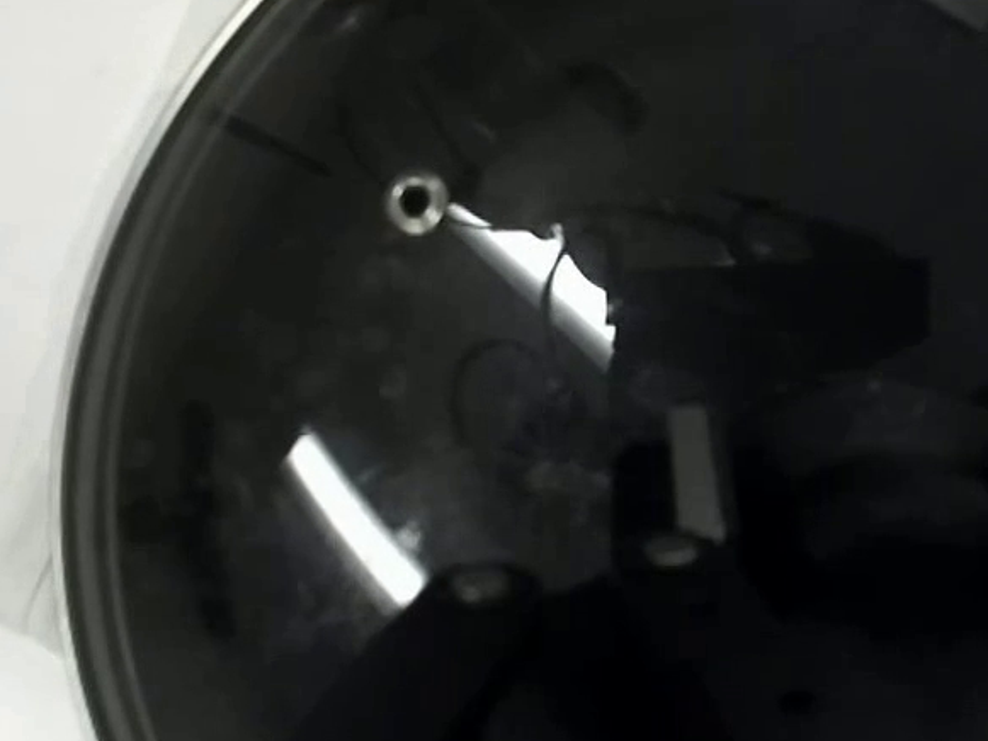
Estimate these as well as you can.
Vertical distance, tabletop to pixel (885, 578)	156mm
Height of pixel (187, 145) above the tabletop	104mm
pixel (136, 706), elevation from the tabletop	104mm
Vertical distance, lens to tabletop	301mm
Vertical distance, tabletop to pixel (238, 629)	102mm
